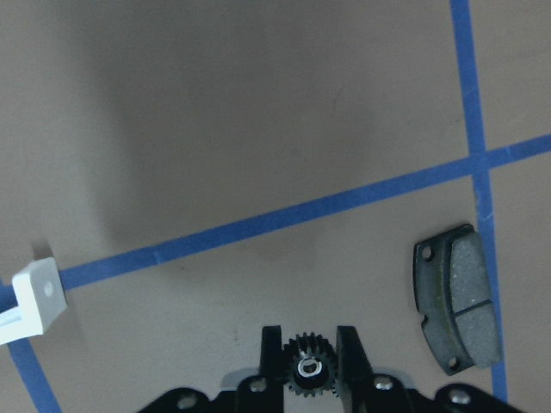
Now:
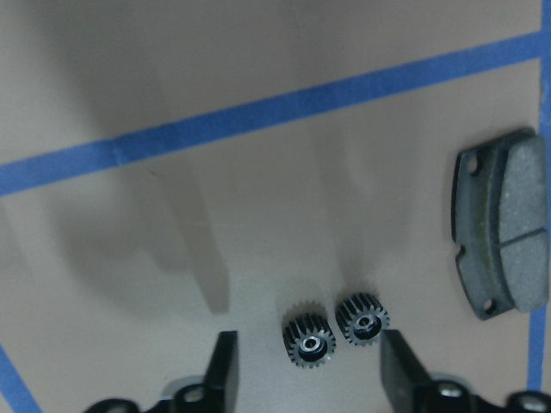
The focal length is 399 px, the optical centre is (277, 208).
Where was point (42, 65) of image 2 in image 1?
[108, 199]
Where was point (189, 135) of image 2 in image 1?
[210, 241]
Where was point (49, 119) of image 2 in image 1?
[110, 234]
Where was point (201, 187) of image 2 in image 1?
[218, 277]
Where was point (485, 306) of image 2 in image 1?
[450, 364]
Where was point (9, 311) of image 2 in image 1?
[70, 376]
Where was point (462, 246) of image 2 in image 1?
[425, 315]
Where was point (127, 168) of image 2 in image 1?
[164, 266]
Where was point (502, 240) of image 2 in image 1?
[455, 311]
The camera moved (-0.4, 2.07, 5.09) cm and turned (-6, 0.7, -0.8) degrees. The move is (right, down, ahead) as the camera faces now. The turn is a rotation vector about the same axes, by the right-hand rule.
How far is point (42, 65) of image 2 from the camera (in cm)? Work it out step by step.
Match in image 1: (108, 199)
Lens distortion: small
Without the rotation = (108, 199) rotated by (6, -0.7, 0.8) degrees = (101, 154)
Disparity in y = 154 - 65 = 89 px
Pixels from centre = 154 - 208 = -54 px
Depth = (focal length · move down - pixels from centre · move ahead) / disparity = (399 · 2.07 - (-54) · 5.09) / 89 = (825.93 - (-274.86)) / 89 = 1100.79 / 89 = 12.4 cm
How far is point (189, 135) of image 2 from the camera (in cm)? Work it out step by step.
Match in image 1: (210, 241)
Lens distortion: small
Without the rotation = (210, 241) rotated by (6, -0.7, 0.8) degrees = (205, 198)
Disparity in y = 198 - 135 = 63 px
Pixels from centre = 198 - 208 = -10 px
Depth = (focal length · move down - pixels from centre · move ahead) / disparity = (399 · 2.07 - (-10) · 5.09) / 63 = (825.93 - (-50.9)) / 63 = 876.83 / 63 = 13.9 cm
